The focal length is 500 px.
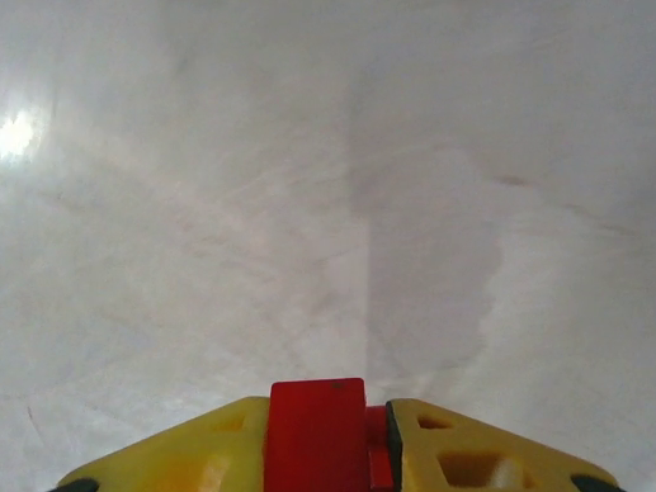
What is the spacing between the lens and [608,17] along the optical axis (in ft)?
0.374

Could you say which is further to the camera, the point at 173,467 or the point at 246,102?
the point at 246,102

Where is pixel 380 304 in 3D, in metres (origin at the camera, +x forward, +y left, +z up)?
(0.154, -0.016, -0.018)

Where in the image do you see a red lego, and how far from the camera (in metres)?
(315,458), 0.076 metres

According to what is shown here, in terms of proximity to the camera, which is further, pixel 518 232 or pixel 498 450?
pixel 518 232

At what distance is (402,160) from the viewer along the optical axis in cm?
12.9

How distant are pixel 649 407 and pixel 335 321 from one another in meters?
0.133

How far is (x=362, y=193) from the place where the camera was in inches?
5.23

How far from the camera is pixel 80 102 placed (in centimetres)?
11.4

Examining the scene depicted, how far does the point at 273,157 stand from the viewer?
125mm

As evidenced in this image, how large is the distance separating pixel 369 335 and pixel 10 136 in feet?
0.370

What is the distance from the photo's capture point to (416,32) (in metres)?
0.112

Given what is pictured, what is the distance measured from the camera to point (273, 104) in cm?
11.8

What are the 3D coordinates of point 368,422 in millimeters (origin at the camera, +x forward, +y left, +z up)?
(81, -7, -29)

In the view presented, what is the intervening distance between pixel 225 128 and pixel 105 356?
0.278 ft

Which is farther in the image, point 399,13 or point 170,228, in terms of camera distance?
point 170,228

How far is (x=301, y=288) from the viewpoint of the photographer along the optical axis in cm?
14.8
